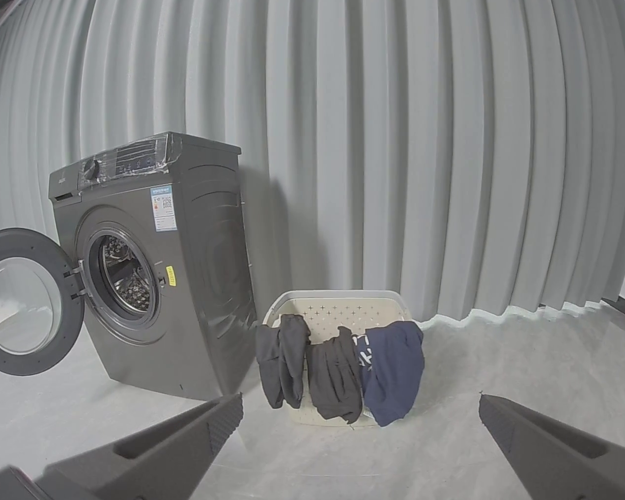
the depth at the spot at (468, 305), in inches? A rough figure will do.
44 inches, roughly.
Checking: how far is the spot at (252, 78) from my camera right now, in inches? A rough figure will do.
Around 39 inches.
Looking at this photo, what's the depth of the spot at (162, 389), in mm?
The depth is 813 millimetres.
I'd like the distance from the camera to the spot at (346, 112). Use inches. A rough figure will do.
Depth: 38 inches.
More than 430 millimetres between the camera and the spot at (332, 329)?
Yes
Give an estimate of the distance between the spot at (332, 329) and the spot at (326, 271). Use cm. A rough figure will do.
Around 41 centimetres, point to point.
